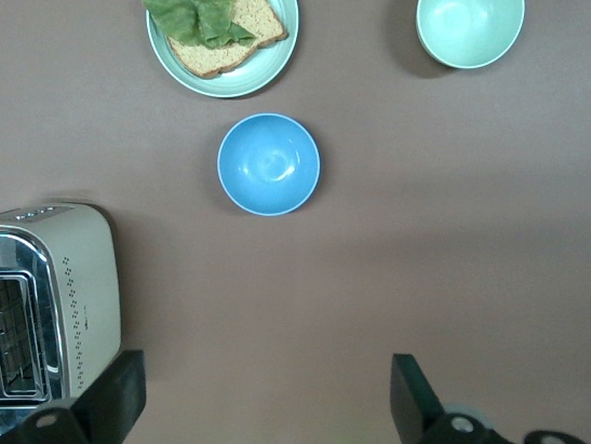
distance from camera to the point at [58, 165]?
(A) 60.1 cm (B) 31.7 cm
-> (A) 60.1 cm
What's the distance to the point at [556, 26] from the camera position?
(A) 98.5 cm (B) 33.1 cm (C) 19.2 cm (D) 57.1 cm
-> (D) 57.1 cm
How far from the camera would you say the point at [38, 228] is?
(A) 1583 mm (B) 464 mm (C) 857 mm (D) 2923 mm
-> (B) 464 mm
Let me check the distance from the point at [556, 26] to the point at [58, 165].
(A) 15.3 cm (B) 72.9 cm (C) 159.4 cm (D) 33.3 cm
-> (B) 72.9 cm
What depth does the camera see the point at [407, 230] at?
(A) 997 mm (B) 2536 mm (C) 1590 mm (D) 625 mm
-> (D) 625 mm
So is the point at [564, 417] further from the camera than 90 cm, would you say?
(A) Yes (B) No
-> (B) No
